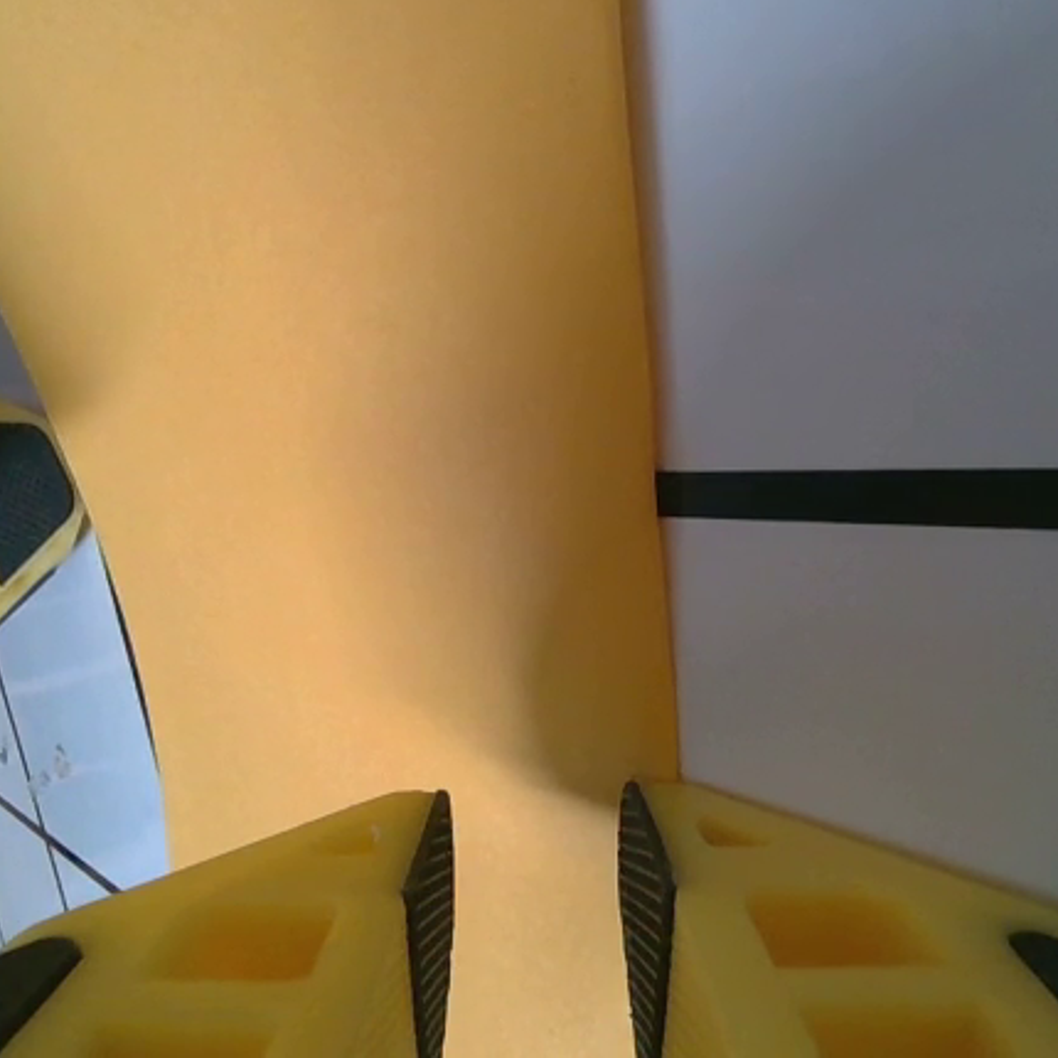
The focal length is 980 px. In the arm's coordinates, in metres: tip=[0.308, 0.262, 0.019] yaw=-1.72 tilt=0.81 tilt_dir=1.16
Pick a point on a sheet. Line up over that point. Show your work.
Sheet: at (323, 318)
Going straight down, the gripper lands at: (571, 816)
Offset right in the image ≈ -0.023 m
Offset up in the image ≈ 0.048 m
Image right, in the arm's axes = (cos(yaw), sin(yaw)) = (cos(-1.72), sin(-1.72)) = (-0.149, -0.989)
Image up, in the arm's axes = (-sin(yaw), cos(yaw)) = (0.989, -0.149)
Move = offset right × image right + offset up × image up = -0.023 × (-0.149, -0.989) + 0.048 × (0.989, -0.149) = (0.051, 0.016) m
Goal = tip + move = (0.308, 0.262) + (0.051, 0.016) = (0.359, 0.278) m
Distance to move = √(0.051² + 0.016²) = 0.053 m
Lined up already (within 0.02 m)? 0.053 ≥ 0.02, so no
